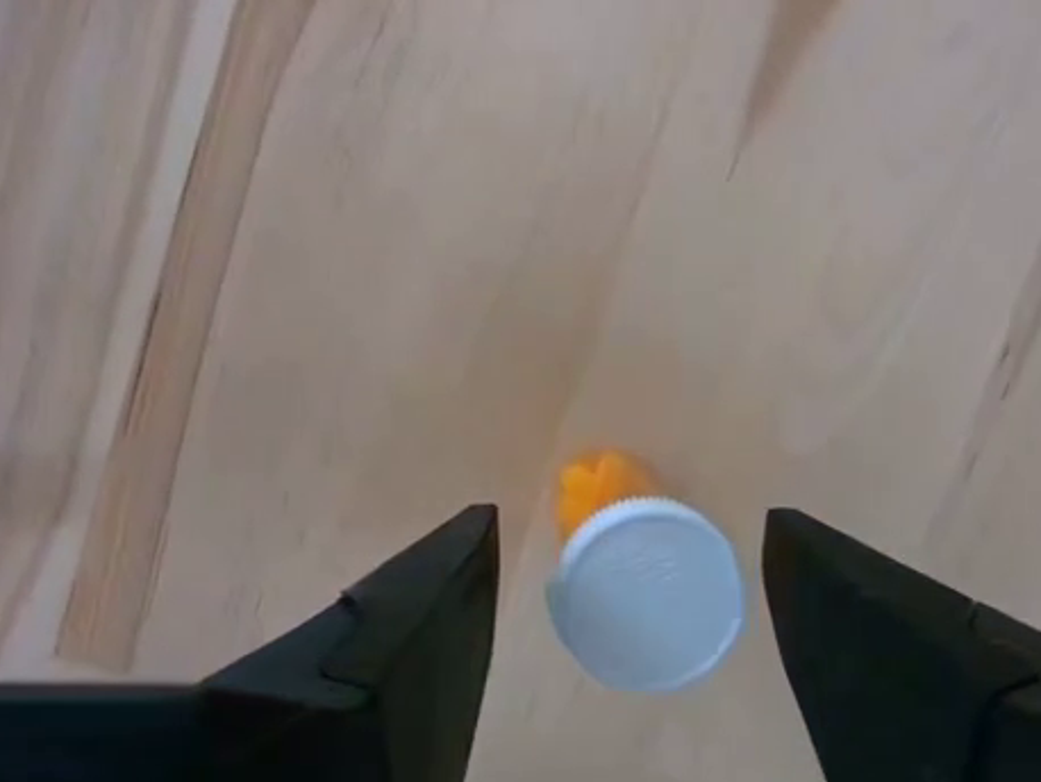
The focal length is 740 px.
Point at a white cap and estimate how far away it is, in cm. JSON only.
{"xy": [646, 589], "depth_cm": 10.2}
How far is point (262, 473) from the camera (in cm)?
16.5
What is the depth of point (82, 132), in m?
0.152
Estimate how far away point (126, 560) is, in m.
0.166
